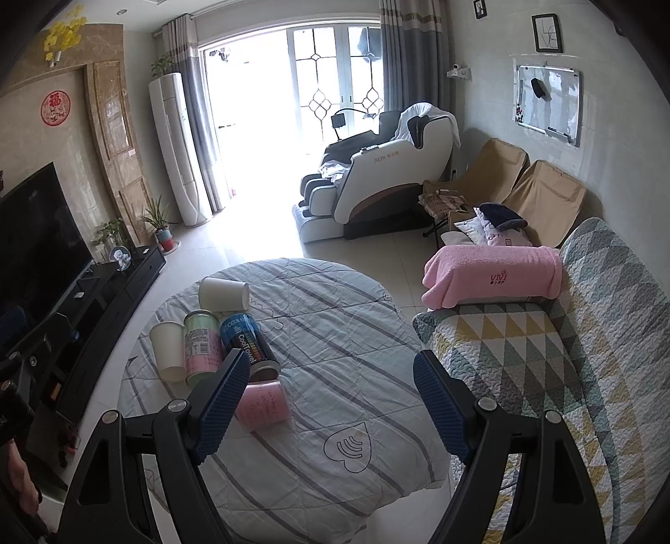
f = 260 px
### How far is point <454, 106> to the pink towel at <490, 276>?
roughly 2.26 meters

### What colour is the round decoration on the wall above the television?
Red

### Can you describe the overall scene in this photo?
This is a living room with bright daylight coming through a glass doorway at the back. A cloth-covered table with cups and cans on it is in front, with a television on the left and a sofa on the right. A massage chair sits near the doorway, and two dark gripper arms reach in from the bottom of the view.

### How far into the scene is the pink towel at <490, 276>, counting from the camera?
roughly 0.80 meters

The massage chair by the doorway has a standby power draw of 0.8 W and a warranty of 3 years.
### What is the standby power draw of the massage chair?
The massage chair's standby power draw is 0.8 W.

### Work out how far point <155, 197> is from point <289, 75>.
roughly 1.90 meters

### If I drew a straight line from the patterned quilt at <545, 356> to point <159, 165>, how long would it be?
roughly 3.37 meters

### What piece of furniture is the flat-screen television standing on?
The television is standing on a low, dark TV cabinet.

